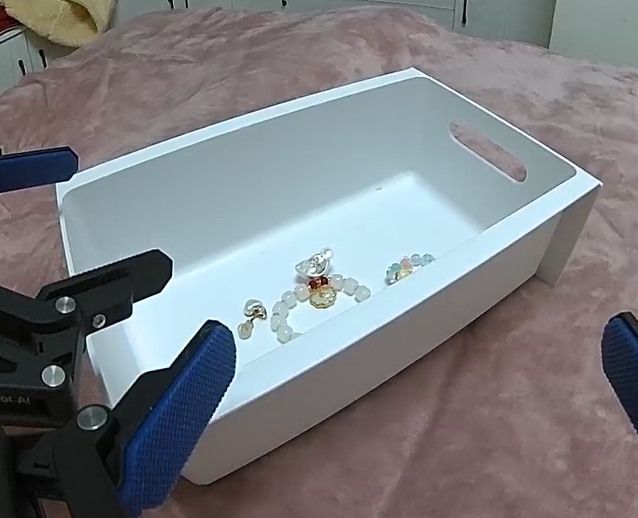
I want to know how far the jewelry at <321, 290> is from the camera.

31.8 centimeters

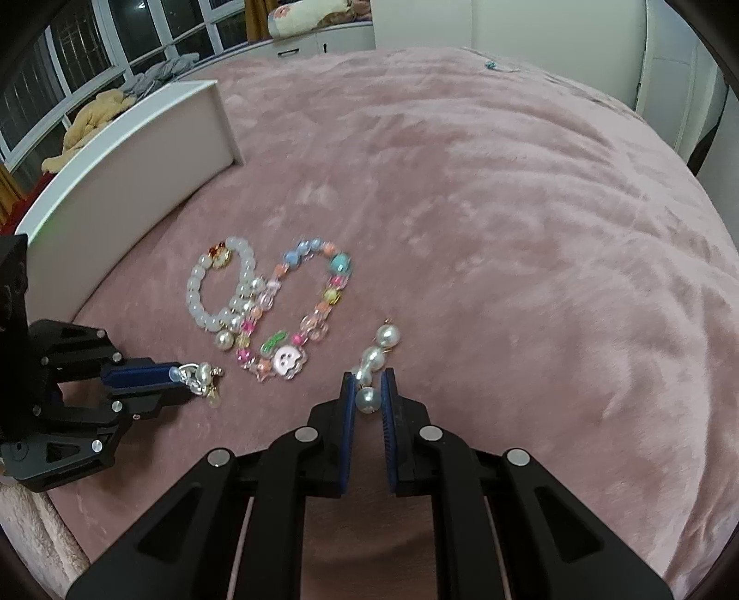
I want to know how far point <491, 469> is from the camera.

6.9 centimeters

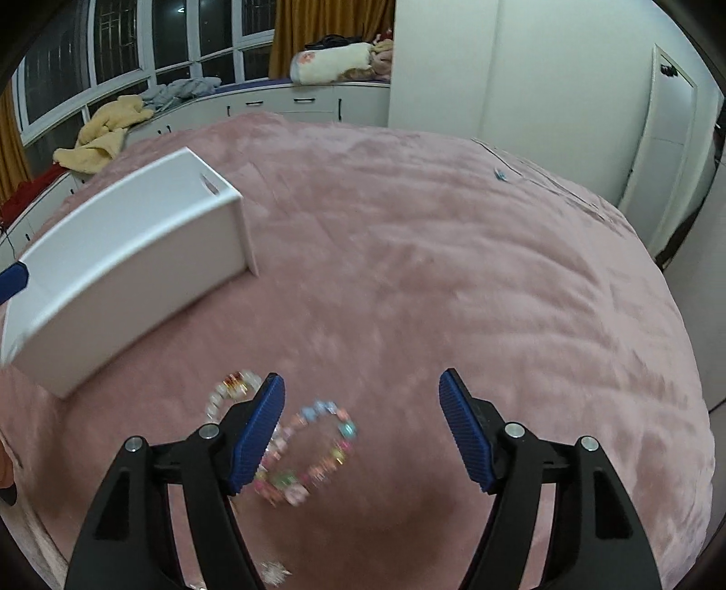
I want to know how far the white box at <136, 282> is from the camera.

17.6 centimeters

